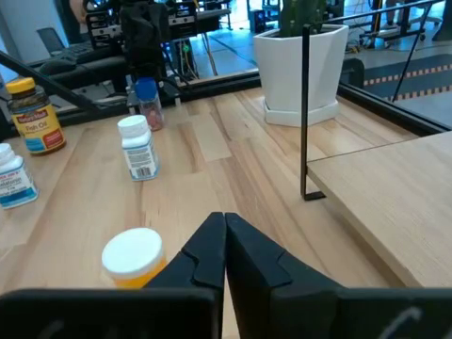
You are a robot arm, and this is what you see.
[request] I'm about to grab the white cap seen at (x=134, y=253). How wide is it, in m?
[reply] Looks like 0.043 metres.
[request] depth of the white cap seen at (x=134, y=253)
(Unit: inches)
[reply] Estimated at 8.5 inches.
